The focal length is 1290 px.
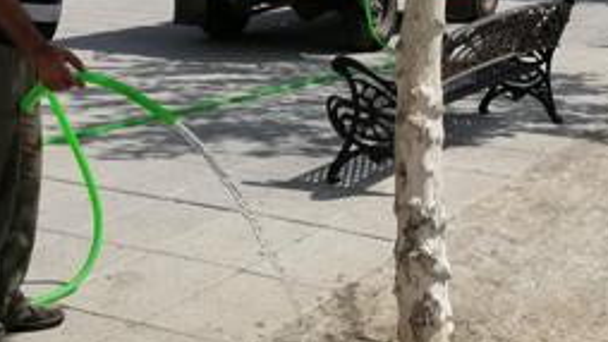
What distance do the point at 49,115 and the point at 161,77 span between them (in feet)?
5.88

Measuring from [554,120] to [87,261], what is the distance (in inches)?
168

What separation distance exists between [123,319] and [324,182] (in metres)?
2.23

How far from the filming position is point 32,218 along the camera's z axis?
4355 mm

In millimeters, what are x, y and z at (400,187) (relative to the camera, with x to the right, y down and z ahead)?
(285, 49, 3798)

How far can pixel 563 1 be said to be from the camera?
8551 millimetres

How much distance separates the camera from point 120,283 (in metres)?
5.04

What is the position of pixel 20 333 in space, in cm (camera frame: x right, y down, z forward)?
(-96, 55, 449)

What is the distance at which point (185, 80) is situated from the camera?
9.97m

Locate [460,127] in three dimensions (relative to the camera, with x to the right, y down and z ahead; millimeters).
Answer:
(1009, -276, 8272)

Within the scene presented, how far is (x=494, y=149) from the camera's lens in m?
7.66

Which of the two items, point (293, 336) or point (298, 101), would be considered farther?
point (298, 101)

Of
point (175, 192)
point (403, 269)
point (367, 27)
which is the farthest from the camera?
point (367, 27)

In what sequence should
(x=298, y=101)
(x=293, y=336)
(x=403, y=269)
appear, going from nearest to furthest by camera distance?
(x=403, y=269) < (x=293, y=336) < (x=298, y=101)

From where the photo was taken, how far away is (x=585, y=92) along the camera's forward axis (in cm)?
987

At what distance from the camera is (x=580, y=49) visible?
12411mm

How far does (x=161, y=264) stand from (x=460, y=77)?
252cm

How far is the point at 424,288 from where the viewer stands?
12.4ft

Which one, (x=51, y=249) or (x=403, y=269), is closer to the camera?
(x=403, y=269)

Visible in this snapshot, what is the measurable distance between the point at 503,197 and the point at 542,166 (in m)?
0.82

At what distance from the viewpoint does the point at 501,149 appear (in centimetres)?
767

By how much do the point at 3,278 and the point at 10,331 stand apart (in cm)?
26

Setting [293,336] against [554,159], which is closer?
[293,336]
